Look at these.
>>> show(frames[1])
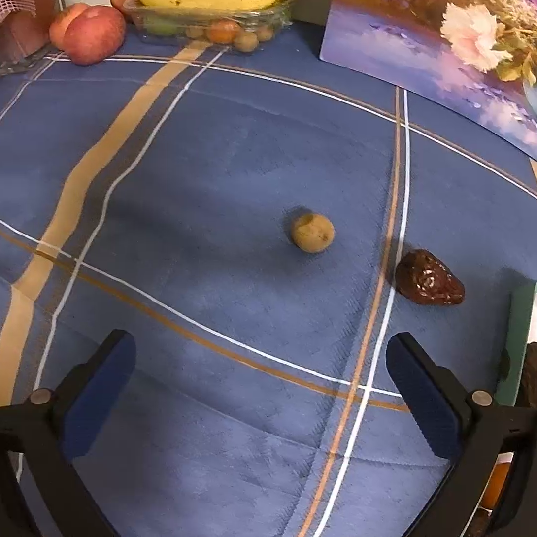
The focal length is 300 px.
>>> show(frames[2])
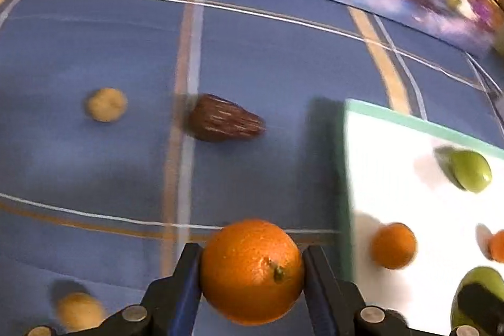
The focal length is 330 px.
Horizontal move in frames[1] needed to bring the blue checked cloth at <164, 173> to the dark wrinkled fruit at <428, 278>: right.
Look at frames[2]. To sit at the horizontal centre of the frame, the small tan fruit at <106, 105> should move right.
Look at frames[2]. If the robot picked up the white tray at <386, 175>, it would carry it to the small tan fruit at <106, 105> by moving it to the left in the frame.
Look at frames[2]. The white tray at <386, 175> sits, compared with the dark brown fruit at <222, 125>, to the right in the photo.
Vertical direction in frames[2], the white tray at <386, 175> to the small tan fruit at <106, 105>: up.
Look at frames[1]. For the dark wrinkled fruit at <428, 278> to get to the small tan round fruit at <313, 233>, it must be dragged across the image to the left.
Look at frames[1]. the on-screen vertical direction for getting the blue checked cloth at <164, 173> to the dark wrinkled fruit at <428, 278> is down
